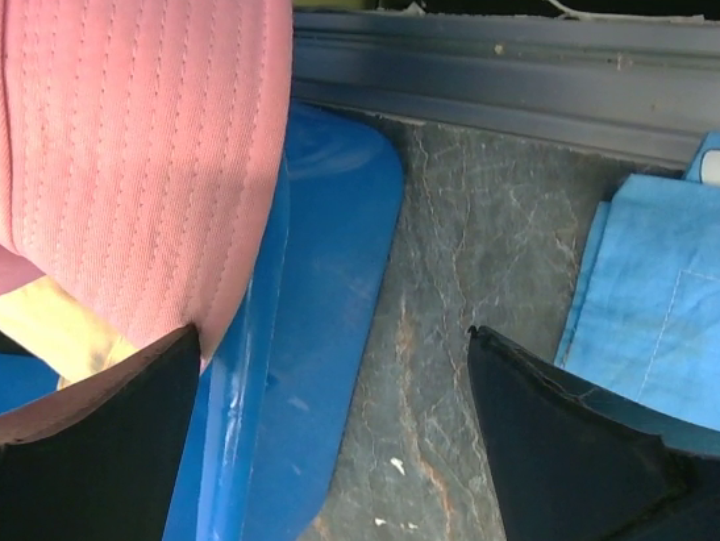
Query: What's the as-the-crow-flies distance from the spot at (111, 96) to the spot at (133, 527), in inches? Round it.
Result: 4 in
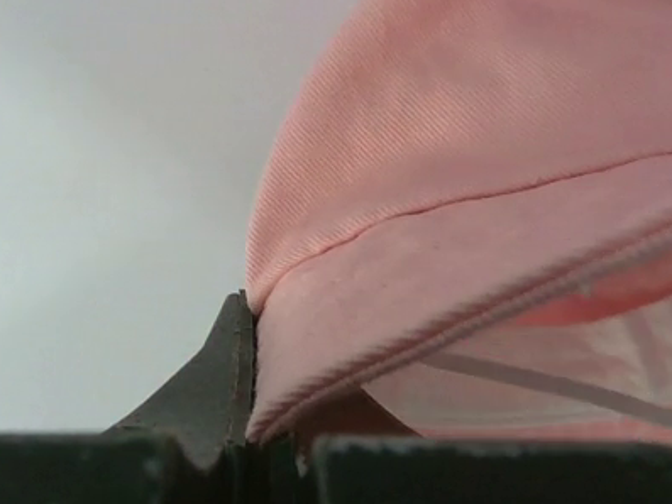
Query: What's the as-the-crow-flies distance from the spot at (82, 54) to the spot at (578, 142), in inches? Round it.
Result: 6 in
